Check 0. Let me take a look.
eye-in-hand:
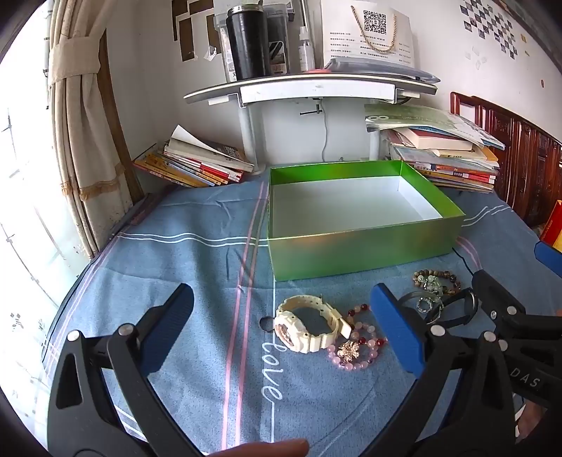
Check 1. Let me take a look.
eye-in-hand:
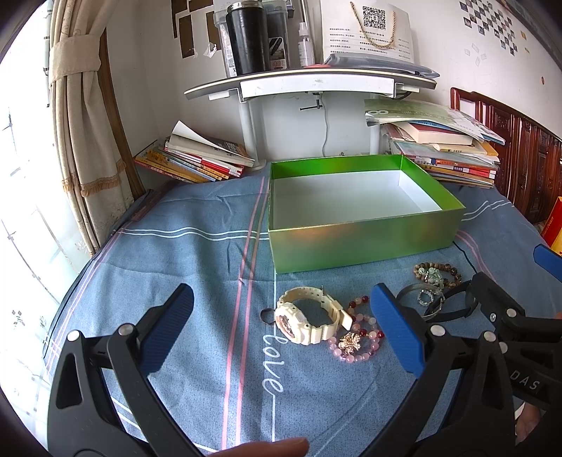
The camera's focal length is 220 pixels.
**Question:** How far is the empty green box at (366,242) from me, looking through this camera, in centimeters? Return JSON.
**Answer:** {"result_cm": 24.3}

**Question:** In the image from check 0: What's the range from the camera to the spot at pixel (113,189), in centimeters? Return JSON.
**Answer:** {"result_cm": 37.4}

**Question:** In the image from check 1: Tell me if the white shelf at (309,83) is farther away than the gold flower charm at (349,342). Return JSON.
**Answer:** {"result": true}

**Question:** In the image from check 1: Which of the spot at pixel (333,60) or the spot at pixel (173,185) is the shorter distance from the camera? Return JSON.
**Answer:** {"result": "spot at pixel (333,60)"}

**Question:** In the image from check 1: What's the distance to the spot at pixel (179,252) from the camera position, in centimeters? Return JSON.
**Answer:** {"result_cm": 33.0}

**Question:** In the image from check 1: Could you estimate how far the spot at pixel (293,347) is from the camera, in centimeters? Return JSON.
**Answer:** {"result_cm": 19.2}

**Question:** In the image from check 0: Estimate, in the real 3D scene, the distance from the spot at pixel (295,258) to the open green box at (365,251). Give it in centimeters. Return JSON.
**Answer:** {"result_cm": 8.3}

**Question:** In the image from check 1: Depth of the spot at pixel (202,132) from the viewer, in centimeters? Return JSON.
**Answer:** {"result_cm": 59.2}

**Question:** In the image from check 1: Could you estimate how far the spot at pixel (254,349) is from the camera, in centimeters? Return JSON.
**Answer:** {"result_cm": 19.3}

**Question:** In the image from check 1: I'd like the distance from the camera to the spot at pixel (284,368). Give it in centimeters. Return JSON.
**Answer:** {"result_cm": 17.4}

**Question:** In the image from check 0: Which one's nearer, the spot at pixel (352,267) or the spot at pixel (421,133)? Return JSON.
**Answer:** {"result": "spot at pixel (352,267)"}

